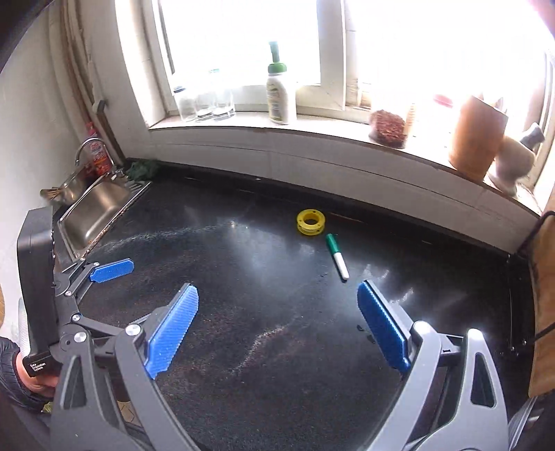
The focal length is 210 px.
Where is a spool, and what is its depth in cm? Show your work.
Pixel: (311, 215)
Opposite edges: (297, 222), (324, 222)
Size in the image = 324 - 297 = 27 px
True size ~ 5.6 cm
Distance = focal length * true size / size in the image = 210 * 5.6 / 27 = 43.6 cm
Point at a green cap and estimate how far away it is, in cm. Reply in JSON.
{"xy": [276, 68], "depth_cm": 31.9}
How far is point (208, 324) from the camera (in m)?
0.319
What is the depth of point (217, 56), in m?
0.393
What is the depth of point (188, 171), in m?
0.602
